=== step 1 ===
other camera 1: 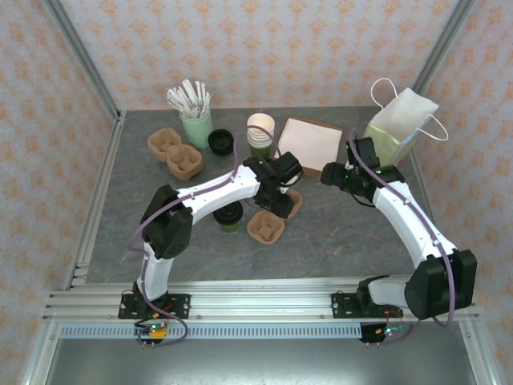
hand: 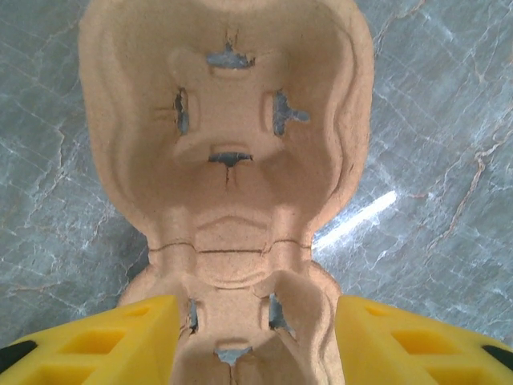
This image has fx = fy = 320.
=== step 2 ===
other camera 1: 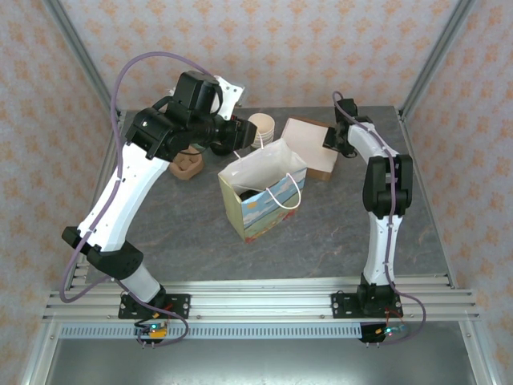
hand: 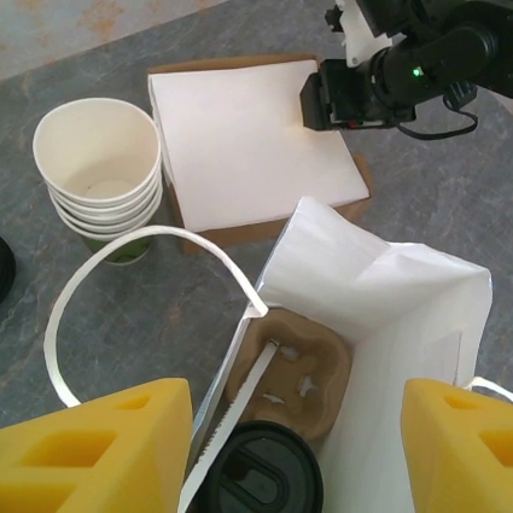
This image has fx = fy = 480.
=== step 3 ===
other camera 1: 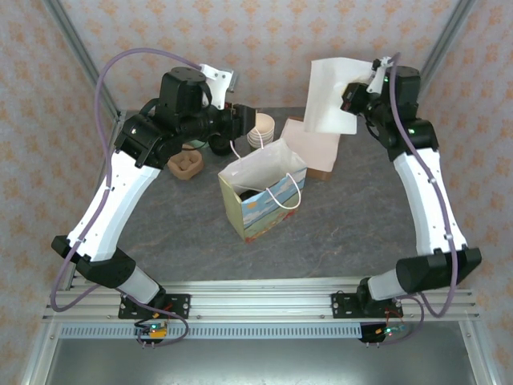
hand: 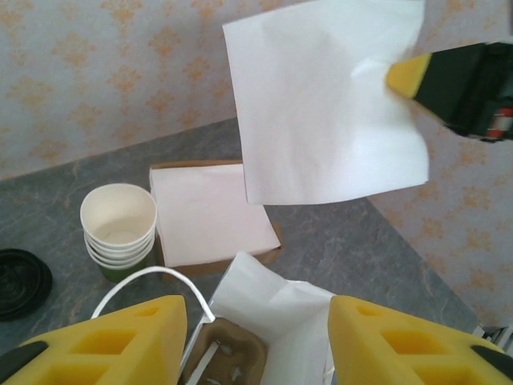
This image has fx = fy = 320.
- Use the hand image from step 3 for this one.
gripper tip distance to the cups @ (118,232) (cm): 41.8
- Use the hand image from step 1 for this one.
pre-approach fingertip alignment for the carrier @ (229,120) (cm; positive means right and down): (-1.4, -3.6)
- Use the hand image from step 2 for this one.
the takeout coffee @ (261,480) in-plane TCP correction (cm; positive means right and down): (-2.3, +22.1)
